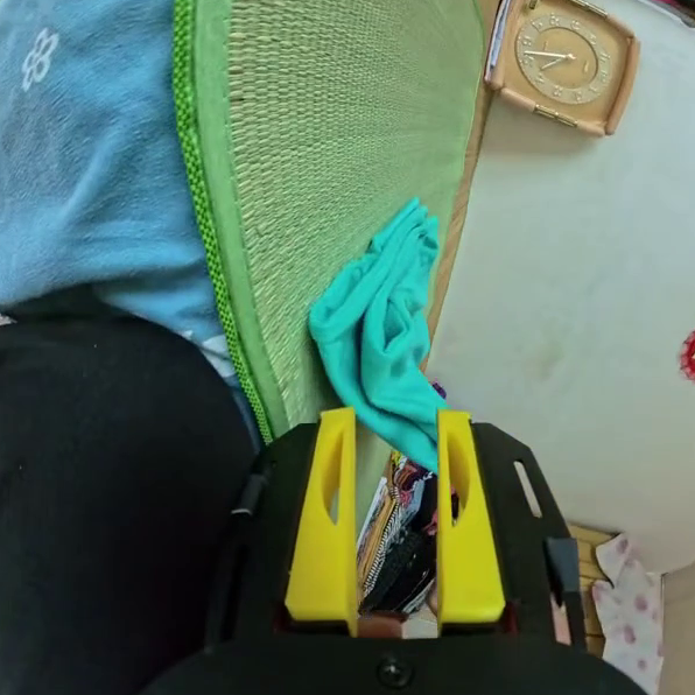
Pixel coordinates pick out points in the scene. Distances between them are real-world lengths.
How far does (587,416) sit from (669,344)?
1.810 ft

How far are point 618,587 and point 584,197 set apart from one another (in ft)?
8.077

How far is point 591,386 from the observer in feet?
3.884

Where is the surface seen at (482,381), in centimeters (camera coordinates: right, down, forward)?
(63.6, 14.5, 146.4)

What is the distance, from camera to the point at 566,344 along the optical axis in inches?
45.37

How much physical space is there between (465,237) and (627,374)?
898 mm

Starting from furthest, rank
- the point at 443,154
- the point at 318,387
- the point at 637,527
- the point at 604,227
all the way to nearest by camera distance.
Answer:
the point at 637,527, the point at 604,227, the point at 443,154, the point at 318,387

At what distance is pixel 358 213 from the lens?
272mm

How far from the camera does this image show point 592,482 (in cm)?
149.6

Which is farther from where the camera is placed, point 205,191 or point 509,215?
point 509,215

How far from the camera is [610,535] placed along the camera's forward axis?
1665 millimetres

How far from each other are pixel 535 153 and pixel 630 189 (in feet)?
1.048

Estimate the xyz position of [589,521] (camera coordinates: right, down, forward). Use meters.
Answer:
(1.767, 1.198, 1.713)

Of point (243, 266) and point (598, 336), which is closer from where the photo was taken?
point (243, 266)

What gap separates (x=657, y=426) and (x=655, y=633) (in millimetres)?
1800

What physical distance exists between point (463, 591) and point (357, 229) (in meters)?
0.274

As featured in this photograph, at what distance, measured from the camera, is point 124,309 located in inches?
5.86

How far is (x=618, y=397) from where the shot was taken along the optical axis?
1.136 m

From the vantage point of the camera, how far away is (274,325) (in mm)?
188

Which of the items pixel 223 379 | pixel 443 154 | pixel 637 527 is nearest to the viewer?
pixel 223 379

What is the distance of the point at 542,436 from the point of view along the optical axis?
1.485 meters

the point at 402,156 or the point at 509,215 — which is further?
the point at 509,215

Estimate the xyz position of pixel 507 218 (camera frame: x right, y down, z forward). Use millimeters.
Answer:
(521, -464, 1007)
